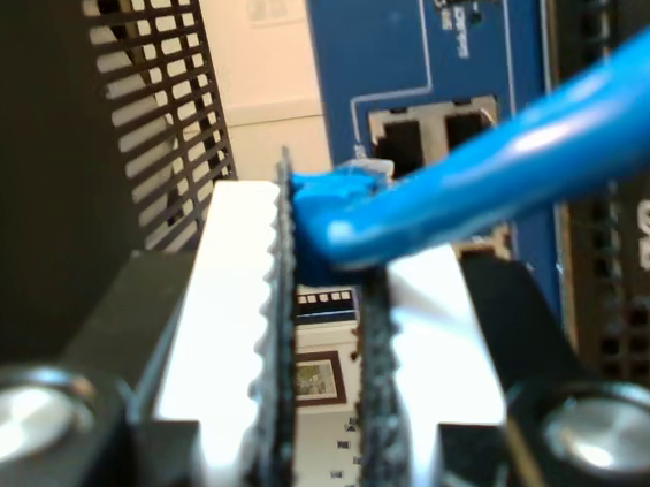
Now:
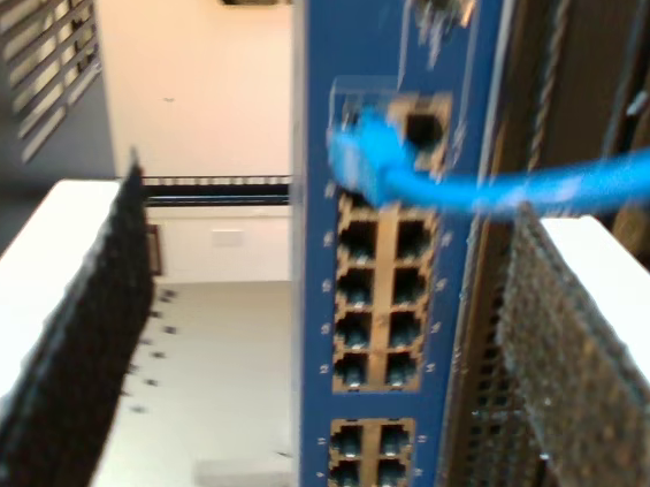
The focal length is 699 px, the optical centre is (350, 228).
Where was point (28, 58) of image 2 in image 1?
[153, 176]
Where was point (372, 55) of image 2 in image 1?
[390, 53]
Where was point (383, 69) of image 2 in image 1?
[407, 68]
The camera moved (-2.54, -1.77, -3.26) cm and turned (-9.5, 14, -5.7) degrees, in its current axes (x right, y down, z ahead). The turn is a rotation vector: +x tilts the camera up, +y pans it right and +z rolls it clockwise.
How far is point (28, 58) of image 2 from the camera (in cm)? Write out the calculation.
In image 1: (153, 176)
Lens distortion: small
Without the rotation = (153, 176) rotated by (9.5, -14, 5.7) degrees = (-46, 12)
Parallax in x = -46 - 28 = -74 px
Pixels from centre = -46 - 350 = -396 px
Depth = (focal length × move right - pixels from centre × move ahead) / parallax = (699 × (-2.54) - (-396) × (-3.26)) / (-74) = (-1775.46 - 1290.96) / (-74) = -3066.42 / (-74) = 41.4 cm
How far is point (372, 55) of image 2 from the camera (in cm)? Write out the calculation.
In image 1: (390, 53)
Lens distortion: small
Without the rotation = (390, 53) rotated by (9.5, -14, 5.7) degrees = (240, -84)
Parallax in y = -84 - 55 = -139 px
Pixels from centre = -84 - 228 = -312 px
Depth = (focal length × move down - pixels from centre × move ahead) / parallax = (699 × (-1.77) - (-312) × (-3.26)) / (-139) = (-1237.23 - 1017.12) / (-139) = -2254.35 / (-139) = 16.2 cm
